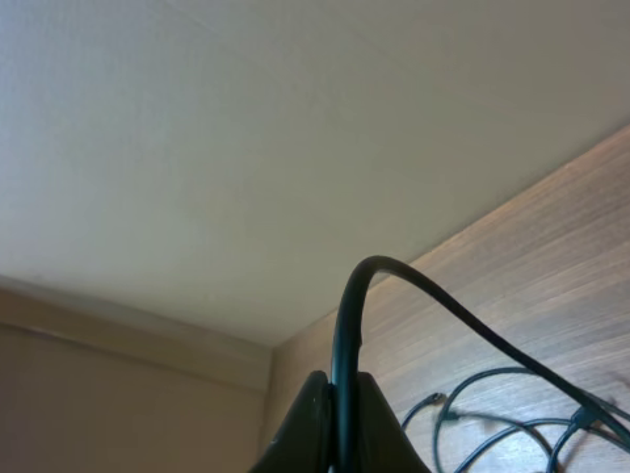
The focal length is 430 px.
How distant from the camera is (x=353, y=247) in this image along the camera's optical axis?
72.7 cm

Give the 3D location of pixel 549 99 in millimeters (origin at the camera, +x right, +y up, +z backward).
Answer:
(263, 154, -456)

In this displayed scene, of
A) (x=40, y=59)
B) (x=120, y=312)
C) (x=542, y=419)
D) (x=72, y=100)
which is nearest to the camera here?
(x=542, y=419)

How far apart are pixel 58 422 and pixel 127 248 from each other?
0.382 meters

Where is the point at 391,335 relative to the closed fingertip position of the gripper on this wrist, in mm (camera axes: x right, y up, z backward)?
(125, -133, -617)

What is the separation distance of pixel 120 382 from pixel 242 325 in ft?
0.915

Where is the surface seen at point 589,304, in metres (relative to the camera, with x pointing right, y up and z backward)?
(0.291, -0.071, -0.428)

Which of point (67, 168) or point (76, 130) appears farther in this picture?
point (67, 168)

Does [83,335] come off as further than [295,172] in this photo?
Yes

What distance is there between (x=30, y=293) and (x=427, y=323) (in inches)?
32.36

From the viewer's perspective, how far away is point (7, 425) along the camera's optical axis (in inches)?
32.48

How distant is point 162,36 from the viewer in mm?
448

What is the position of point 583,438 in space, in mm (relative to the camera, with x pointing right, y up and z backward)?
(257, -193, -387)

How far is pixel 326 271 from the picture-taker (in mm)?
799

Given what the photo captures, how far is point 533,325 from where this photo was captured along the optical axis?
47.9 centimetres

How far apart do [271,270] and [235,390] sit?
0.389 meters

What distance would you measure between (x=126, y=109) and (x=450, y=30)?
385mm

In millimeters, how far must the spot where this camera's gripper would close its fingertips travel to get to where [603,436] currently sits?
410

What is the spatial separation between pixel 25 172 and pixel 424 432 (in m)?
0.679

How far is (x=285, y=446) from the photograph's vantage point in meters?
0.062

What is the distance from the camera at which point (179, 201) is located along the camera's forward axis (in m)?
0.667

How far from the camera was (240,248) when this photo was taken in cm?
75.9

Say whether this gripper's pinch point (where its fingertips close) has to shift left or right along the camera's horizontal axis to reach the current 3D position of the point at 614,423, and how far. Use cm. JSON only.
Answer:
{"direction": "right", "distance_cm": 26.8}

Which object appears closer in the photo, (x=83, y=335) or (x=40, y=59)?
(x=40, y=59)

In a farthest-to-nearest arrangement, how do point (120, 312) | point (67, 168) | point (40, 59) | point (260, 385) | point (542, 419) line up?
point (260, 385)
point (120, 312)
point (67, 168)
point (40, 59)
point (542, 419)

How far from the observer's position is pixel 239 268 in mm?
815

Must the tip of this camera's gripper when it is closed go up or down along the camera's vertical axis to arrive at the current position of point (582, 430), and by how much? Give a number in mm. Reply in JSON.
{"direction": "down", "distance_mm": 152}
